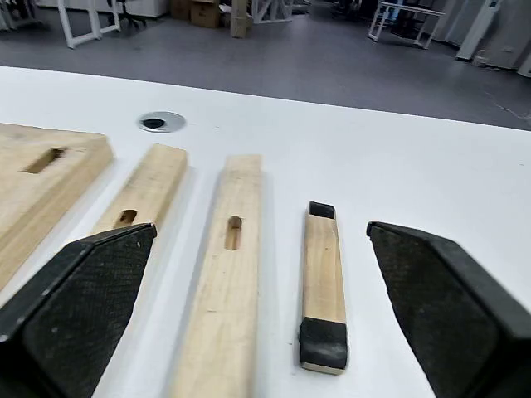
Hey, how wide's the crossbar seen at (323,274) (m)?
0.026 metres
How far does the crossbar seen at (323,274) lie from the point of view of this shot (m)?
0.171 metres
